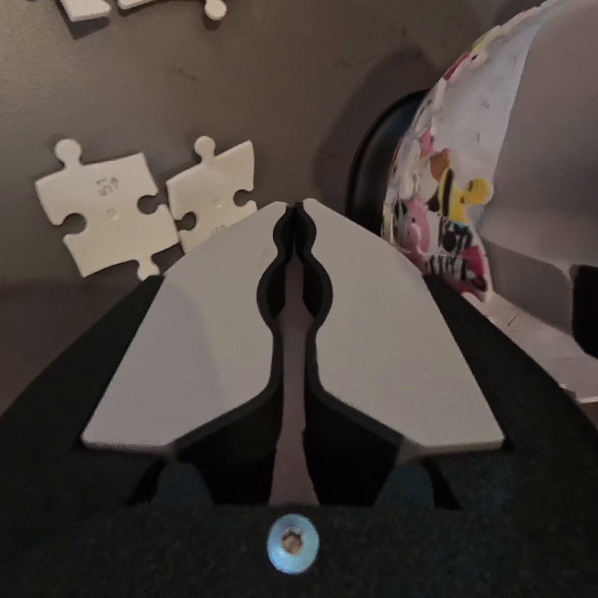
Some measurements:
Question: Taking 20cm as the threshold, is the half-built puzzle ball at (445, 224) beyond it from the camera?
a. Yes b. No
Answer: b

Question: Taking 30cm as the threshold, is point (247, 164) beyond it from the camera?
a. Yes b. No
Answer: b

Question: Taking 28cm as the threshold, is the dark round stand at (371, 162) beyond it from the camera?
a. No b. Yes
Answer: a

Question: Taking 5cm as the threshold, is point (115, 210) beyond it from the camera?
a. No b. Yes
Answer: b

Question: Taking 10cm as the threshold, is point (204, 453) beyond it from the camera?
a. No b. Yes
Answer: a

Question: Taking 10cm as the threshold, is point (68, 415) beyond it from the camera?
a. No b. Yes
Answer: a

